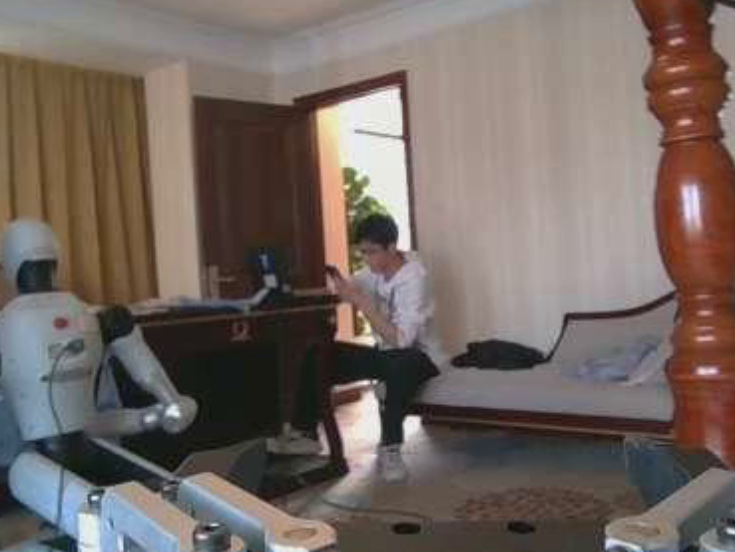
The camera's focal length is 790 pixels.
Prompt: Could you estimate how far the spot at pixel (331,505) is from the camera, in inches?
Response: About 122.5 inches

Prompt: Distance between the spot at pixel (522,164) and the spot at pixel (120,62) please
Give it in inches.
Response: About 97.6 inches

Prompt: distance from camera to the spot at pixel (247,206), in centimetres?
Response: About 488.4 centimetres

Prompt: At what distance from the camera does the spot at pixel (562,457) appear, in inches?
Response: About 141.1 inches

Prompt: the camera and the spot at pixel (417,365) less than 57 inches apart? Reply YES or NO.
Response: NO

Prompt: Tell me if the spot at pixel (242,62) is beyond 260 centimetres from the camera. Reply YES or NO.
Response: YES

